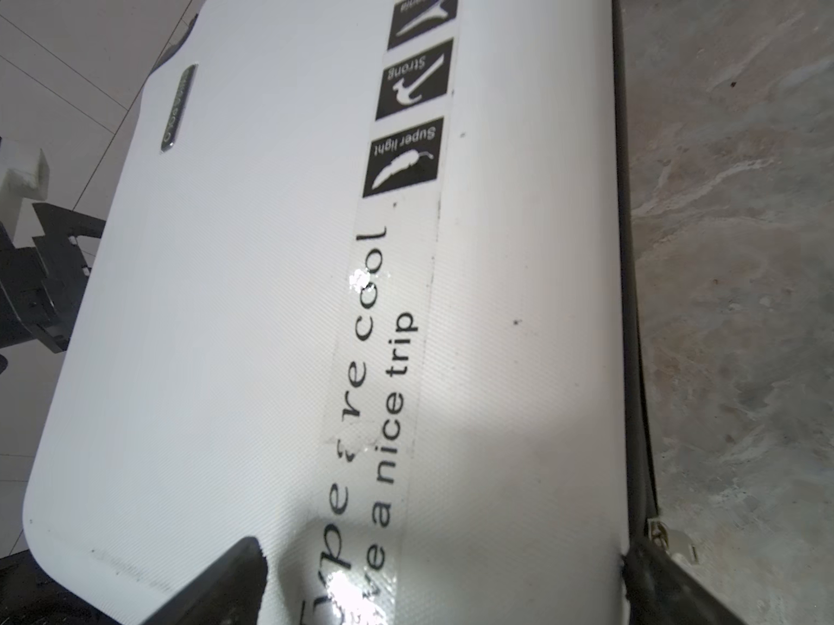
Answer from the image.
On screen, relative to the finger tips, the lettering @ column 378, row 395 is higher.
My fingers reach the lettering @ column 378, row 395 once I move 1.3 cm to the left, 3.8 cm up and 1.4 cm forward.
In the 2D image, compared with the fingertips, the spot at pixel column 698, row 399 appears higher.
